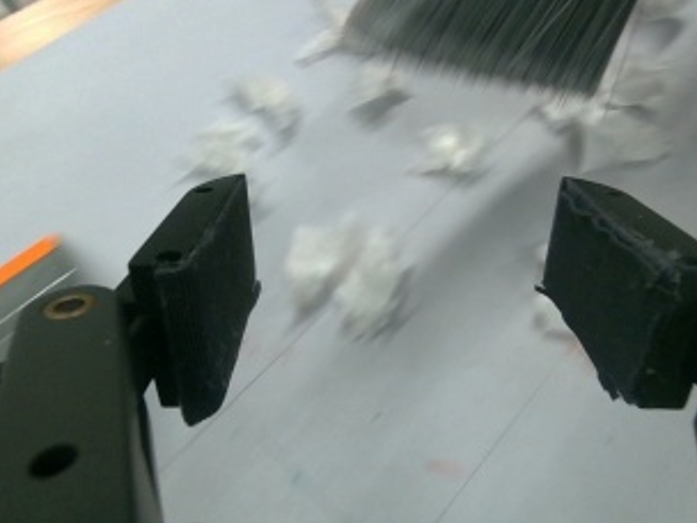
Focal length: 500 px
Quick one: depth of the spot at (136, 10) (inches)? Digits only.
14.6

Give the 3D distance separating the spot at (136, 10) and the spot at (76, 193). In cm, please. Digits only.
16.9

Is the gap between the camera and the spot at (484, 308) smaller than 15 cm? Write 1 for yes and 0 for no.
0

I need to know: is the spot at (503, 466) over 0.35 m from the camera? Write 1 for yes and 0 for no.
0

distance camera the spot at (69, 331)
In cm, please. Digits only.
7.3

